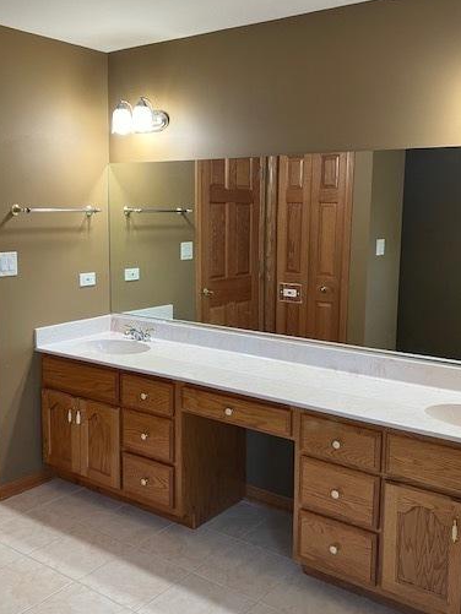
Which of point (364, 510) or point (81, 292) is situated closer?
point (364, 510)

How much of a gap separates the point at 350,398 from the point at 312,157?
3.71 ft

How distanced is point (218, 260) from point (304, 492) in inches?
50.3

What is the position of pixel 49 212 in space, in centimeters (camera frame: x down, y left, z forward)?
(-51, 97, 333)

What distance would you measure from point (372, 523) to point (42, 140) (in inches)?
96.5

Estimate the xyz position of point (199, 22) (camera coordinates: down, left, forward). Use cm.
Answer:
(-137, 15, 294)

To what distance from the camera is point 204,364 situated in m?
2.98

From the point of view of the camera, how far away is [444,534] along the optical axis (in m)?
2.17

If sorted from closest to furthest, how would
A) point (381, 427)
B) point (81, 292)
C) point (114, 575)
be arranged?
point (381, 427), point (114, 575), point (81, 292)

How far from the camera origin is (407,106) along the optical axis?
259 centimetres

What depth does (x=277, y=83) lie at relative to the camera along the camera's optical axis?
293 cm

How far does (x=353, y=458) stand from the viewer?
2344 millimetres

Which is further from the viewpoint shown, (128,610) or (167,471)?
(167,471)

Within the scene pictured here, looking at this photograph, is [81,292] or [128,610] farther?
[81,292]

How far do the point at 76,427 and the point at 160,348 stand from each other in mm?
590

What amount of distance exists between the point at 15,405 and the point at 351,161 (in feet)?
6.97

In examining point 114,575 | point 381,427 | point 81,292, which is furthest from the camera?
point 81,292

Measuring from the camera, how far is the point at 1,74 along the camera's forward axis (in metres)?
3.05

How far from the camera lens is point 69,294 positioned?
138 inches

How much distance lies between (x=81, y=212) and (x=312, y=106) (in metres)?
1.44

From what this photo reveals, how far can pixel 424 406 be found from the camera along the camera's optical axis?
2394 mm

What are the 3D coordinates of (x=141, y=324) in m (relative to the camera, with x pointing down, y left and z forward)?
(0.10, 0.51, 3.61)

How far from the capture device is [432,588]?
2.22 meters
